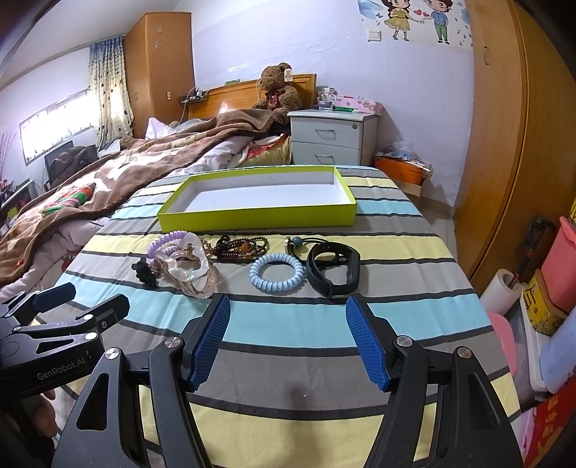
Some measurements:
Operator: At what distance from the camera does the shallow lime-green cardboard tray @ <259, 217> appear, in inches? Return JSON.
Robot: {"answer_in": 11.0}
Operator: depth check: the black wristband @ <333, 266> vs the spot at <342, 122>, which is farther
Return JSON.
Robot: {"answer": "spot at <342, 122>"}
Operator: For this image, is the camera closer to the spot at <127, 107> or not, when compared with the spot at <139, 333>? Return JSON.
Robot: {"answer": false}
Operator: From where this photo was taken, how far away is the spot at <261, 302>, in inches? Return JSON.
Robot: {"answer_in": 7.7}
Operator: Estimate the distance from the camera to the spot at <258, 271>. Give it in inches. Return JSON.
Robot: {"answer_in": 8.8}
Operator: Tell me the distance from the camera to the spot at <251, 284>. Give it in inches. Return JSON.
Robot: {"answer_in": 8.4}
Operator: What's the camera's distance to the spot at <303, 97>, in inches? Return JSON.
Robot: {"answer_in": 49.4}
Operator: Kindly provide the distance between the black wristband @ <333, 266> and the shallow lime-green cardboard tray @ <259, 217>. Give it in inches. Return JSON.
Robot: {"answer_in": 4.4}
